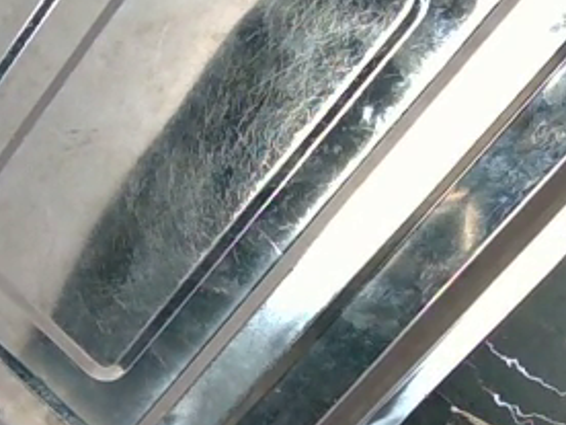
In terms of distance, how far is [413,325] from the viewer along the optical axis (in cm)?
27.4

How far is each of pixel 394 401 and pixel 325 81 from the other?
0.360ft

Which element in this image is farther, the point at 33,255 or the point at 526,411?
the point at 33,255

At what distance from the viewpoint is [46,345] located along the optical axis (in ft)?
0.97

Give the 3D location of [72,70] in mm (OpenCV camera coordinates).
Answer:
(-77, -51, 297)

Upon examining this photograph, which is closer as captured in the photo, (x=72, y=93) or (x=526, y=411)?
(x=526, y=411)

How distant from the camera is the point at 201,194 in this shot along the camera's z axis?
28.8 cm

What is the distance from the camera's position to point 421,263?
0.28 meters

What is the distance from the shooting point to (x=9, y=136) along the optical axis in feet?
0.99

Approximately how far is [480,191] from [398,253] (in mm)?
33

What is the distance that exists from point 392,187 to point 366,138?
1.9 cm

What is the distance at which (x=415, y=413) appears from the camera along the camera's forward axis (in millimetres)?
275

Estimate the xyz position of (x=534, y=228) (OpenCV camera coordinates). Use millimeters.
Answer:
(80, 6, 267)

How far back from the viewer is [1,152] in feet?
0.99

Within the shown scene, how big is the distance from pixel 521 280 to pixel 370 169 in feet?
0.20

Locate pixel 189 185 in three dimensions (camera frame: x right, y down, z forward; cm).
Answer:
(-3.3, -0.9, 28.8)

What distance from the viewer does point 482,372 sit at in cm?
27.1

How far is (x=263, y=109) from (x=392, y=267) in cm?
7.0

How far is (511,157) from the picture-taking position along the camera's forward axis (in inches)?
10.66

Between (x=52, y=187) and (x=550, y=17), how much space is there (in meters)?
0.18

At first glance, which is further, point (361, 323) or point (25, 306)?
point (25, 306)
